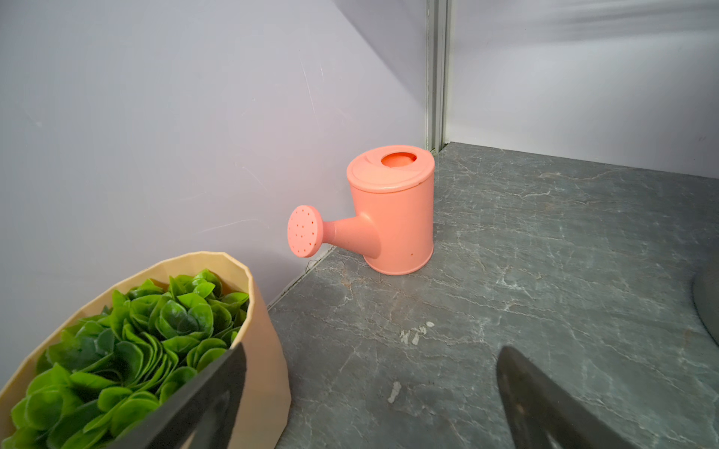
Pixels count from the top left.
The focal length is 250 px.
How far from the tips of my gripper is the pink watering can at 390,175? Around 185 mm
